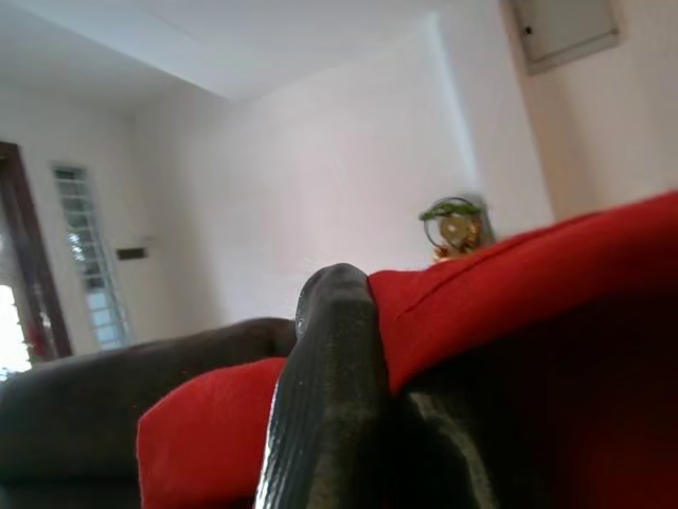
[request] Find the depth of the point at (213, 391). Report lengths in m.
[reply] Close to 0.084 meters.
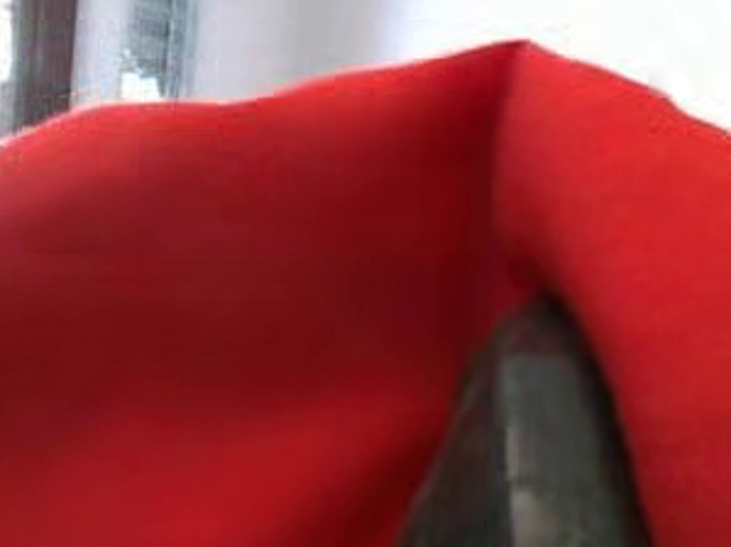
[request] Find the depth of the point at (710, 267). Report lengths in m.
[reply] Close to 0.061 meters.
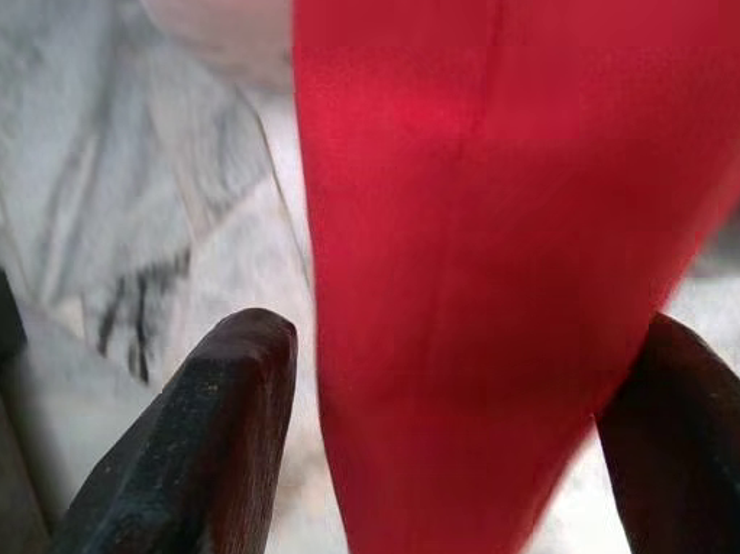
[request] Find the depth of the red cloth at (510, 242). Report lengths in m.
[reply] Close to 0.069 meters.
